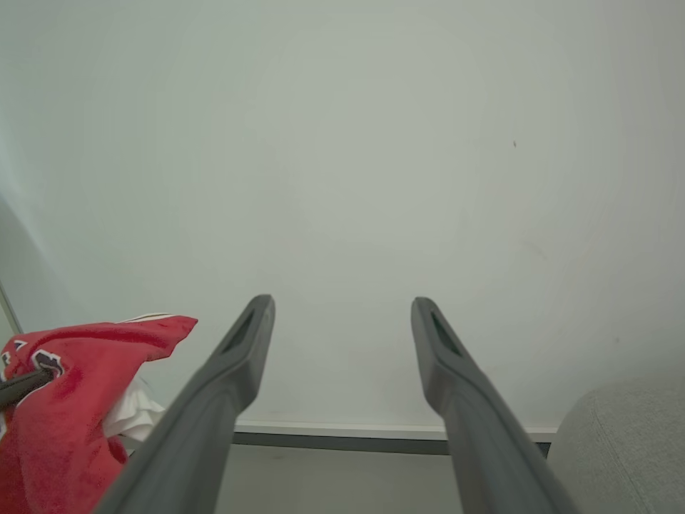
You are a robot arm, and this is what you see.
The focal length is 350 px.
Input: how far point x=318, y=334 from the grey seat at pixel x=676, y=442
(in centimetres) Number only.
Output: 54.5
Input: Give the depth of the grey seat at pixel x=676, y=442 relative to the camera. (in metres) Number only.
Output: 0.262
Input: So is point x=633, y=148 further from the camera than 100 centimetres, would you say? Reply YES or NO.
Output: NO
